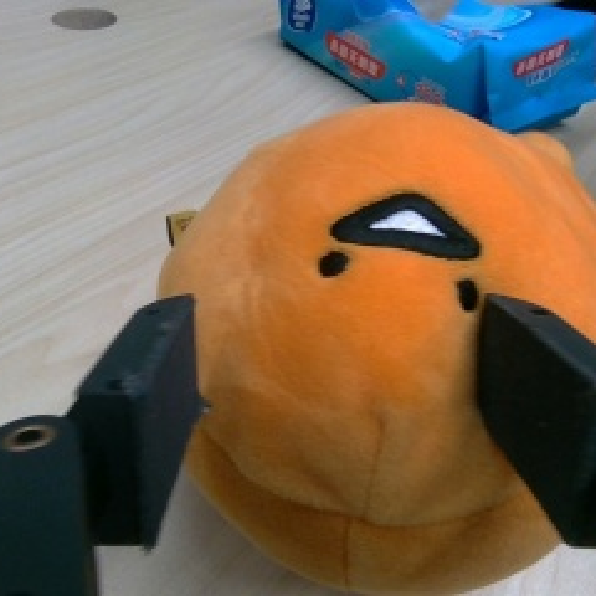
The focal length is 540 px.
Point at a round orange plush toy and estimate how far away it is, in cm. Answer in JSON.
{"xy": [401, 212], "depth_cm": 9.7}
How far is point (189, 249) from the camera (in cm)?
12.0
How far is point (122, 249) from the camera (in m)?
0.24
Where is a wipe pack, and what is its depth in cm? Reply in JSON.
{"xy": [500, 63], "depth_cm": 29.5}
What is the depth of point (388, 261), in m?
0.09
